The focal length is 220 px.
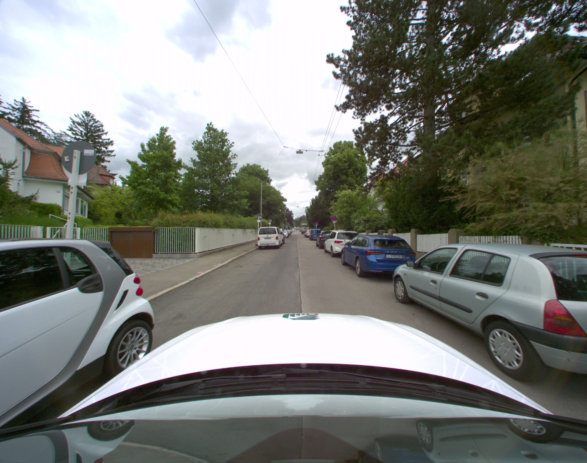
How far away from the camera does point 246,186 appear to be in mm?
36549

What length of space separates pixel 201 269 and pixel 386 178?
1204 cm

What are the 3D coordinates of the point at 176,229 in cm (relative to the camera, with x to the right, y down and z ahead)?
(-679, -4, 1237)

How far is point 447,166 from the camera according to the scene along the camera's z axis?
7432mm

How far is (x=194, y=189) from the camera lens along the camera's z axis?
80.4 ft

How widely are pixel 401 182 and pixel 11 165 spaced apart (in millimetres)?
27177

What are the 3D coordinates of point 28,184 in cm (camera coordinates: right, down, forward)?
(-2185, -368, 1785)

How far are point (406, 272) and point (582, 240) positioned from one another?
15.2ft

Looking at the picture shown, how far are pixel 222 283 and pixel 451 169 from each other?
844 cm

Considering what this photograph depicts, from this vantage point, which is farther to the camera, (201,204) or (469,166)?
(201,204)

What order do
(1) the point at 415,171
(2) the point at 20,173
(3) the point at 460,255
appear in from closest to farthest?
(3) the point at 460,255
(1) the point at 415,171
(2) the point at 20,173

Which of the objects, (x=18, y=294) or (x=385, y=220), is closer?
(x=18, y=294)

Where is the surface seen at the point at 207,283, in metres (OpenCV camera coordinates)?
(-2.84, 1.66, 6.90)

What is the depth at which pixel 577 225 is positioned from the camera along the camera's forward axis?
5410 mm

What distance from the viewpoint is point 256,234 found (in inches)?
1195

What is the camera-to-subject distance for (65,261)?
2.03 meters

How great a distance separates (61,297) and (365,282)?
6.47 metres

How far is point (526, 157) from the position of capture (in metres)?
5.87

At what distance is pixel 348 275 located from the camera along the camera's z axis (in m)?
7.91

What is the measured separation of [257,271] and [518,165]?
889cm

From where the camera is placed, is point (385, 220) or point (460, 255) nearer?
point (460, 255)

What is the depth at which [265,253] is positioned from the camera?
1553 centimetres

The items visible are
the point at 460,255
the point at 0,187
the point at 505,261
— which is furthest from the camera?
the point at 0,187
